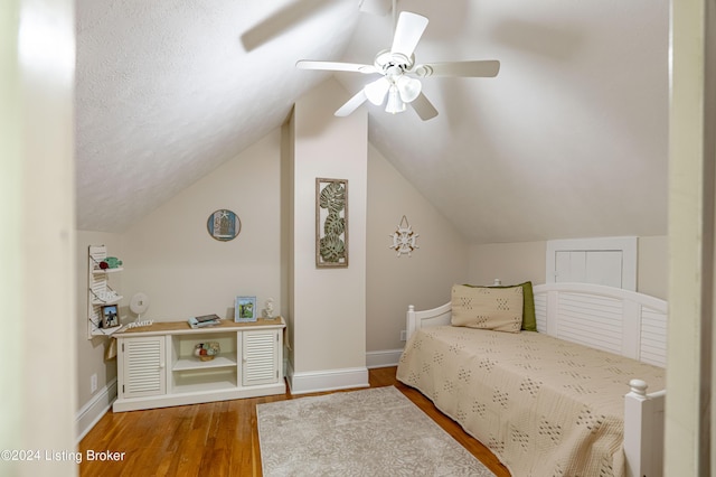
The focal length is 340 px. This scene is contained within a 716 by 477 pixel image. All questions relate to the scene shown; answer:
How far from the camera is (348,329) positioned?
3127 millimetres

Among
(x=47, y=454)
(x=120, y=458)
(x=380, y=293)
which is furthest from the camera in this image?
(x=380, y=293)

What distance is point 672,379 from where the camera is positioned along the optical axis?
1.45 feet

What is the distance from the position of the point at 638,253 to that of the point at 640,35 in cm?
151

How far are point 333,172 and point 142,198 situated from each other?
1.52 meters

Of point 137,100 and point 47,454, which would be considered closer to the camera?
point 47,454

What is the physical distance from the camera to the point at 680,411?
1.40 ft

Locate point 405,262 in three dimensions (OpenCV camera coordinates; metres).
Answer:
(0.53, 0.27, 3.85)

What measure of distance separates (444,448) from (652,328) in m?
1.53

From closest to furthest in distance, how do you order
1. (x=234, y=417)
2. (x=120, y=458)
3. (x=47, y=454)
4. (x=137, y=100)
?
(x=47, y=454), (x=137, y=100), (x=120, y=458), (x=234, y=417)

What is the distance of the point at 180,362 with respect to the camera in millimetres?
2916

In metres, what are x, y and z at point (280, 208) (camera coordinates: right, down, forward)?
(-0.78, -0.30, 3.44)

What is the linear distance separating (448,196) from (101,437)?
133 inches

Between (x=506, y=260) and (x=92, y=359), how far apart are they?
11.9ft

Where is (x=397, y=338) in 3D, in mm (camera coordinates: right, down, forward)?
(437, 1101, 3789)

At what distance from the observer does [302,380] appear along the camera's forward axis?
2949mm

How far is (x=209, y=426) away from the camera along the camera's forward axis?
2396mm

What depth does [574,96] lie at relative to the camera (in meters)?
1.87

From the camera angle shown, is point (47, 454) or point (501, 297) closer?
point (47, 454)

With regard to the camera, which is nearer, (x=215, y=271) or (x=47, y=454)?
(x=47, y=454)

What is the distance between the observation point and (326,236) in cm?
306

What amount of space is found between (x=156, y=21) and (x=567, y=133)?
216 centimetres

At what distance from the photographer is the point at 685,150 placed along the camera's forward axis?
432 mm
